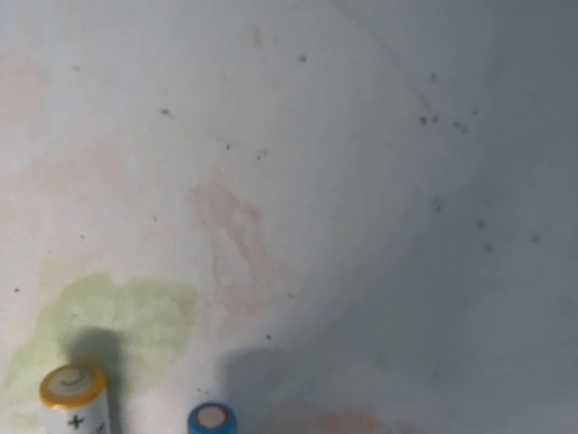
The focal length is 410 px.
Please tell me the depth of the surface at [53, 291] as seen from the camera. 84 mm
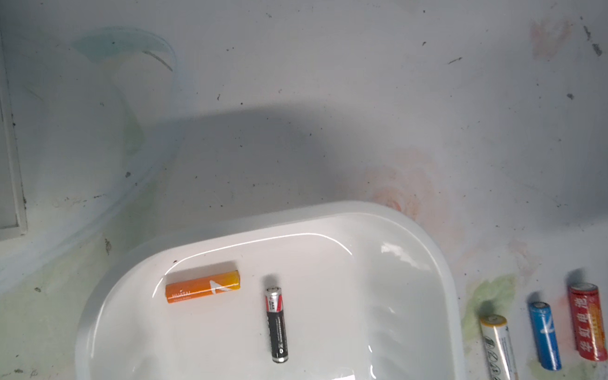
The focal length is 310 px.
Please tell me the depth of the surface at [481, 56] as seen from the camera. 223 mm
